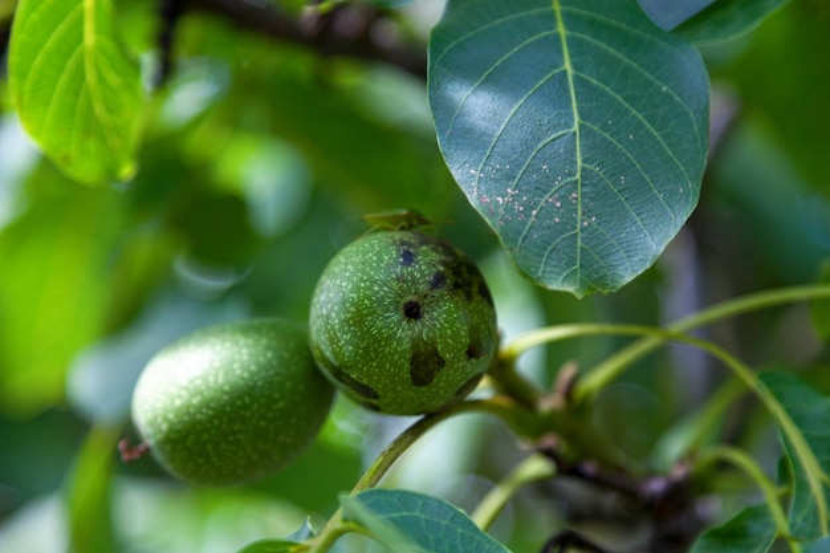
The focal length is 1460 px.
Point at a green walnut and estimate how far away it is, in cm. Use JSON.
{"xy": [231, 401], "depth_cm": 33.3}
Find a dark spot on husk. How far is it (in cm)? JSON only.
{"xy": [352, 381], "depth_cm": 30.8}
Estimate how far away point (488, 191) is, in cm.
28.8
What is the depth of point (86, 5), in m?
0.346
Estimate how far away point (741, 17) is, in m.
0.322
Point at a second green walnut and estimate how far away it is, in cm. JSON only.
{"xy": [403, 322], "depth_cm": 30.0}
